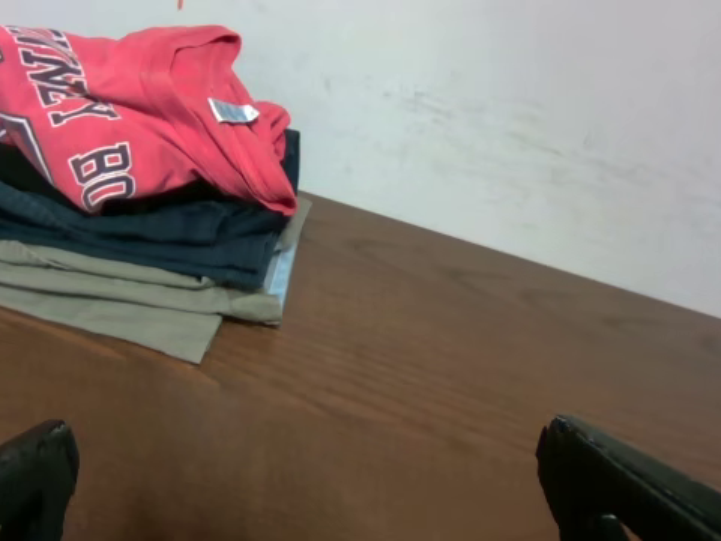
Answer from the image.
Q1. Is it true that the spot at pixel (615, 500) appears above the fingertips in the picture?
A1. No.

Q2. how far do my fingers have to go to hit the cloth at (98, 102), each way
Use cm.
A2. Left by 15.2 centimetres; up by 2.8 centimetres; forward by 29.4 centimetres.

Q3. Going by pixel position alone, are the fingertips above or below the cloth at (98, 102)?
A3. Below.

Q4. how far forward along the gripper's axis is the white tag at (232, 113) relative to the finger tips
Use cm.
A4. 32.5 centimetres.

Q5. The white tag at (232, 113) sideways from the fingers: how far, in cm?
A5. Left by 6.1 centimetres.

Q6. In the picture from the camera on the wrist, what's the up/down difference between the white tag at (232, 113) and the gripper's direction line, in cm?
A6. Up by 1.6 centimetres.

